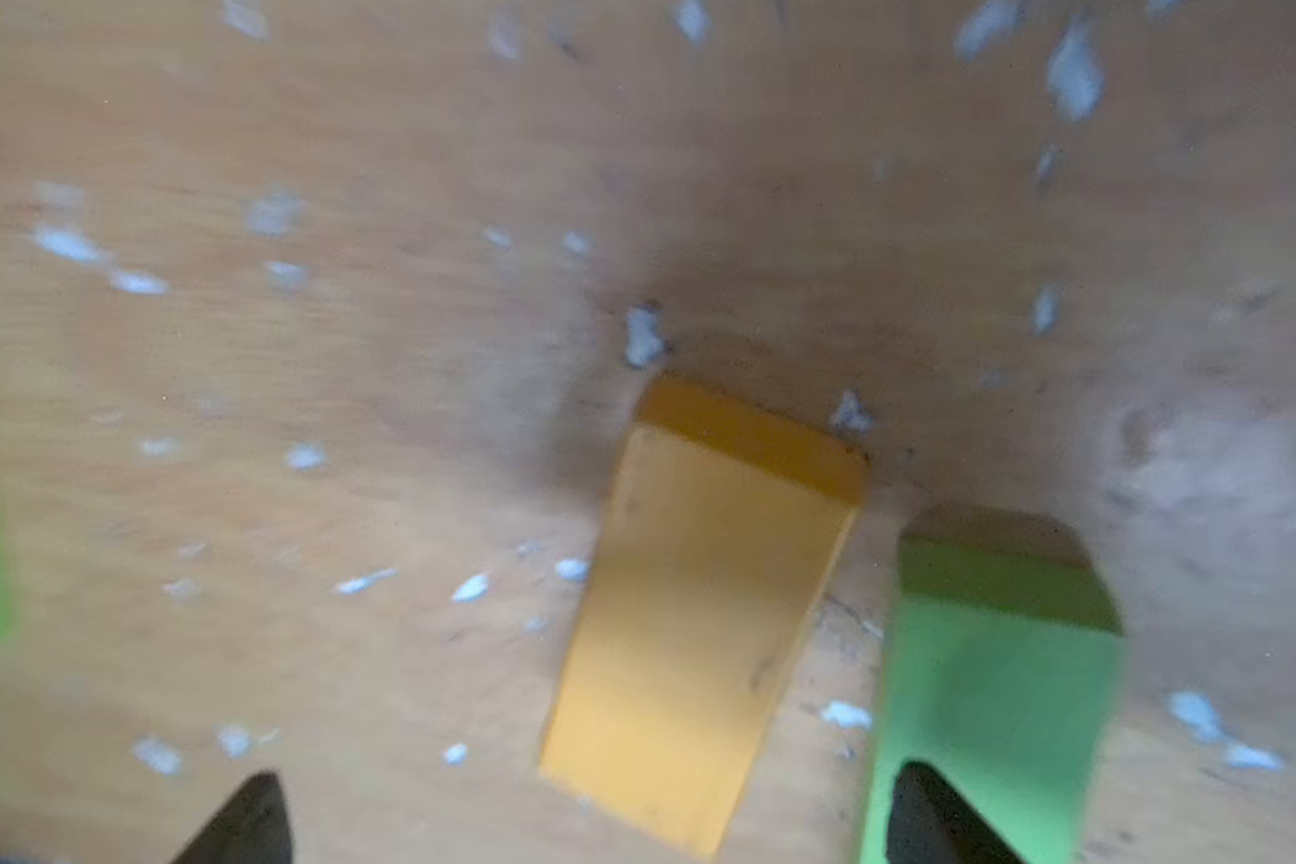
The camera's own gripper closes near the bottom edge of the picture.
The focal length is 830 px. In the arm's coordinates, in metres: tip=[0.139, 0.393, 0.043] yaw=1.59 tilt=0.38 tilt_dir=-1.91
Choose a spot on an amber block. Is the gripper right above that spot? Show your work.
Amber block: at (705, 623)
Spot straight below the gripper: (625, 692)
Offset right in the picture ≈ 0.010 m
Offset up in the picture ≈ 0.013 m
Picture right, in the arm's axes = (cos(yaw), sin(yaw)) = (cos(1.59), sin(1.59)) = (-0.019, 1.000)
Picture up, in the arm's axes = (-sin(yaw), cos(yaw)) = (-1.000, -0.019)
Move = offset right * picture right + offset up * picture up = 0.010 * (-0.019, 1.000) + 0.013 * (-1.000, -0.019) = (-0.013, 0.010) m
Target = tip + move = (0.139, 0.393) + (-0.013, 0.010) = (0.126, 0.403) m
Length of the move = sqrt((-0.013)^2 + 0.010^2) = 0.016 m
Lined up (within 0.02 m)? 0.016 < 0.02, so yes
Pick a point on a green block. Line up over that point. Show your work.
Green block: at (987, 710)
Spot straight below the gripper: (625, 692)
Offset right in the picture ≈ 0.044 m
Offset up in the picture ≈ 0.008 m (measured in the arm's xy plane; from this camera angle, the point appears below the landing spot)
Picture right, in the arm's axes = (cos(yaw), sin(yaw)) = (cos(1.59), sin(1.59)) = (-0.019, 1.000)
Picture up, in the arm's axes = (-sin(yaw), cos(yaw)) = (-1.000, -0.019)
Move = offset right * picture right + offset up * picture up = 0.044 * (-0.019, 1.000) + 0.008 * (-1.000, -0.019) = (-0.009, 0.044) m
Target = tip + move = (0.139, 0.393) + (-0.009, 0.044) = (0.130, 0.437) m
Length of the move = sqrt((-0.009)^2 + 0.044^2) = 0.045 m
Lined up already (within 0.02 m)? 0.045 >= 0.02, so no
